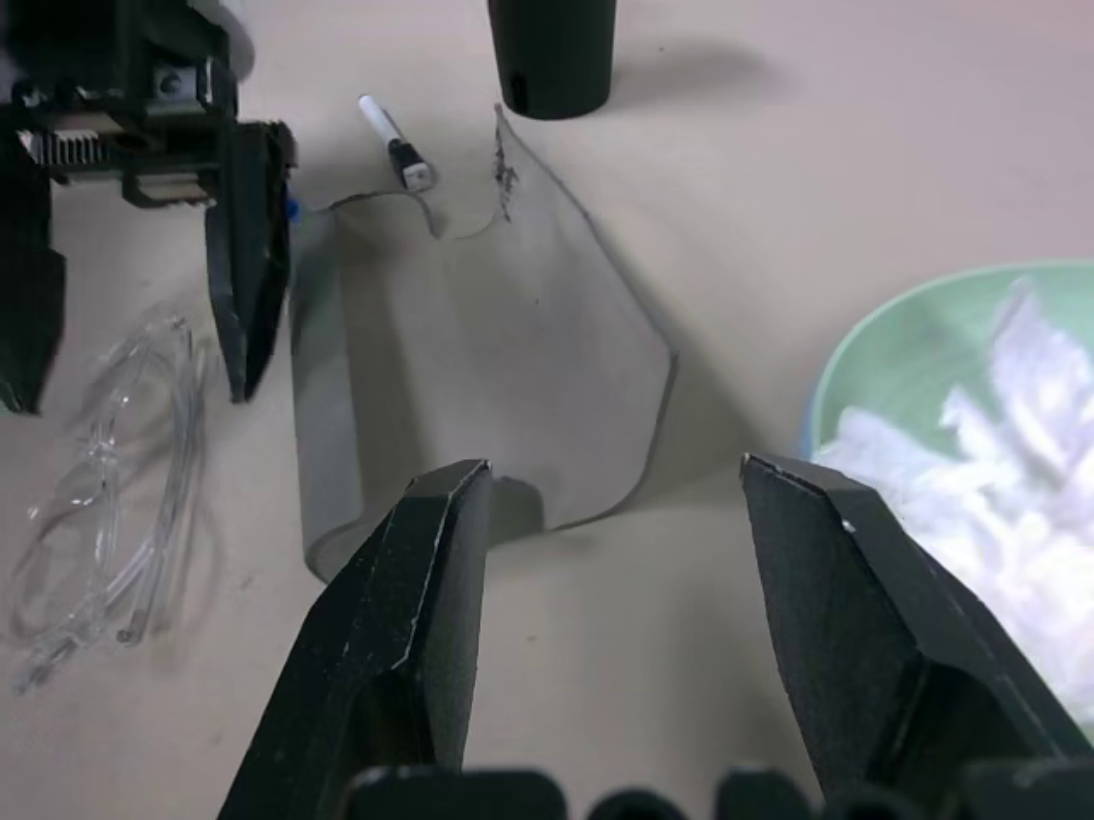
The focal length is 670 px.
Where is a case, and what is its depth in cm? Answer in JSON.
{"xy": [479, 376], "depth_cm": 21.6}
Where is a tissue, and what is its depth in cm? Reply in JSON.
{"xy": [1026, 460], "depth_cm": 13.8}
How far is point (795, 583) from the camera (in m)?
0.084
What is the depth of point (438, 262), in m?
0.259
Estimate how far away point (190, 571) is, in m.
0.178
